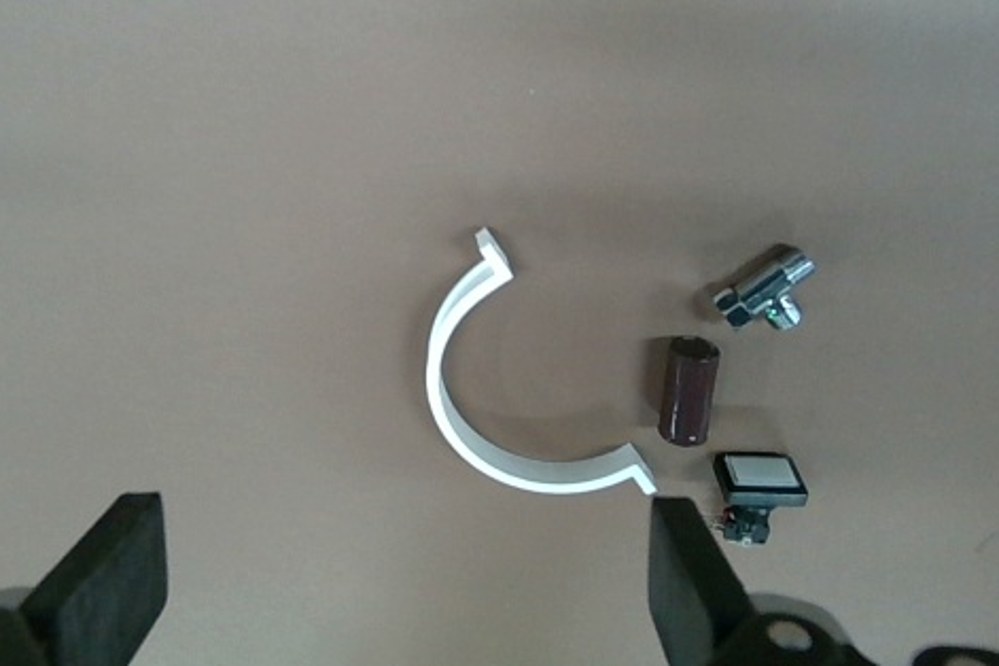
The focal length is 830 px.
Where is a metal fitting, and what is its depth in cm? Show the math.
Location: (756, 295)
Opposite edges: (733, 328), (812, 263)
Size in pixels = √((812 − 733)² + (328 − 263)²) = 102 px
Physical size ≈ 5.8 cm
Depth = focal length × physical size / size in pixels = 830 × 5.8 / 102 = 47.2 cm
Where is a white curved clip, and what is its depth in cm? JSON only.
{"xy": [614, 467], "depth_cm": 52.1}
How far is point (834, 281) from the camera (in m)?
0.49
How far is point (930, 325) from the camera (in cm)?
50.2
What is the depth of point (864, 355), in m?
0.51
